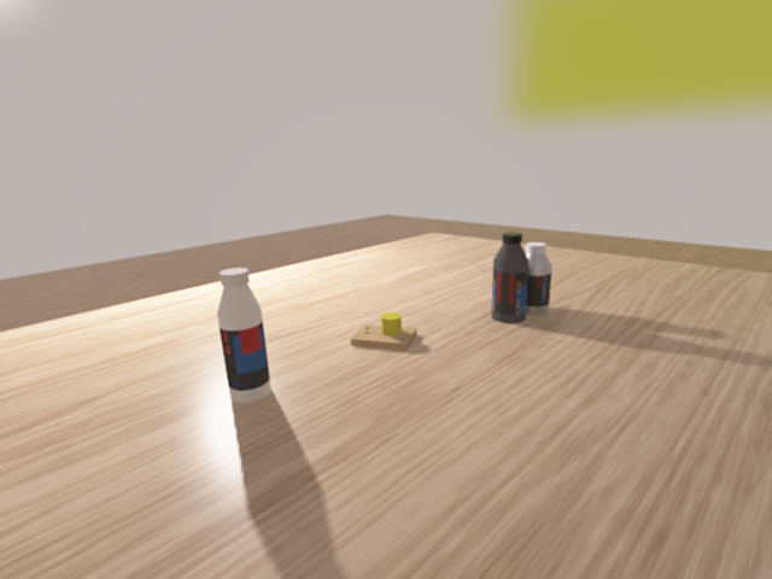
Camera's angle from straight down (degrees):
73
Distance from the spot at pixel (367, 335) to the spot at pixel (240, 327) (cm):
21.7
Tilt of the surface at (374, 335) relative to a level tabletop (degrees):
4
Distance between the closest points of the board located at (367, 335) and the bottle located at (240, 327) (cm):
14.3
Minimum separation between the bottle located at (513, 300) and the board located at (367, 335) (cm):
13.7
